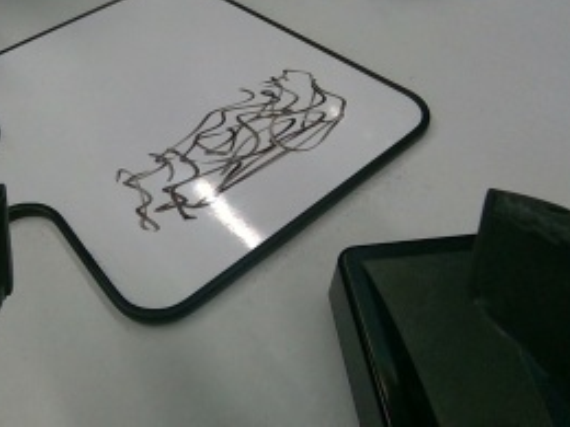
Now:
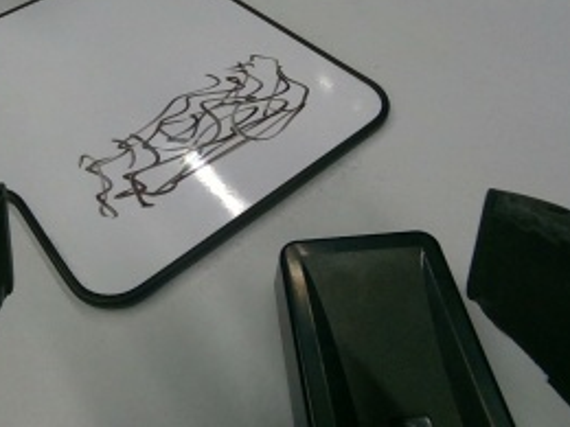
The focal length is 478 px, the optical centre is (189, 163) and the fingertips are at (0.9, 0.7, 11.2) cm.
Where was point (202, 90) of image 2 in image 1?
[238, 104]
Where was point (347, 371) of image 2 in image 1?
[423, 378]
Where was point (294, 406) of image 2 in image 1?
[363, 418]
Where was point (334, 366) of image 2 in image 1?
[408, 374]
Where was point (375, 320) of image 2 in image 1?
[449, 326]
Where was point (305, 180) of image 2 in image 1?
[350, 190]
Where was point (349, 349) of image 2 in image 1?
[423, 356]
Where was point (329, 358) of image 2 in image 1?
[402, 365]
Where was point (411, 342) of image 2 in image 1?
[489, 347]
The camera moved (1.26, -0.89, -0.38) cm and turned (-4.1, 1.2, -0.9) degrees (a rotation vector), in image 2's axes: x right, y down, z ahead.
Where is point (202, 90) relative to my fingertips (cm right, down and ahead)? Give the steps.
Same point in image 1: (238, 104)
Lens distortion: small
With the camera's turn undone = (238, 104) rotated by (4.1, -1.2, 0.9) degrees = (230, 70)
Disparity in x = 230 - 202 = 28 px
Pixels from centre = 230 - 189 = 41 px
Depth = (focal length * move right - pixels from centre * move ahead) / disparity = (478 * 1.26 - 41 * (-0.38)) / 28 = (602.28 - (-15.58)) / 28 = 617.86 / 28 = 22.1 cm
Right of the camera = (x - centre x) * depth / focal length = (202 - 189) * 22.1 / 478 = 0.6 cm
Down from the camera = (y - centre y) * depth / focal length = (90 - 163) * 22.1 / 478 = -3.4 cm
Offset = (right, down, depth) - fingertips = (0.6, -3.4, 22.1) - (0.9, 0.7, 11.2) = (-0.3, -4.1, 10.9) cm
Between the fingers? no
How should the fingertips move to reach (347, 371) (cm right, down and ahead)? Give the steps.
Same point in image 1: (423, 378)
Lens distortion: small
With the camera's turn undone = (423, 378) rotated by (4.1, -1.2, 0.9) degrees = (401, 340)
Disparity in x = 401 - 347 = 54 px
Pixels from centre = 401 - 189 = 212 px
Depth = (focal length * move right - pixels from centre * move ahead) / disparity = (478 * 1.26 - 212 * (-0.38)) / 54 = (602.28 - (-80.56)) / 54 = 682.84 / 54 = 12.6 cm
Right of the camera = (x - centre x) * depth / focal length = (347 - 189) * 12.6 / 478 = 4.2 cm
Down from the camera = (y - centre y) * depth / focal length = (371 - 163) * 12.6 / 478 = 5.5 cm
Offset = (right, down, depth) - fingertips = (4.2, 5.5, 12.6) - (0.9, 0.7, 11.2) = (3.3, 4.8, 1.4) cm
Between the fingers? no
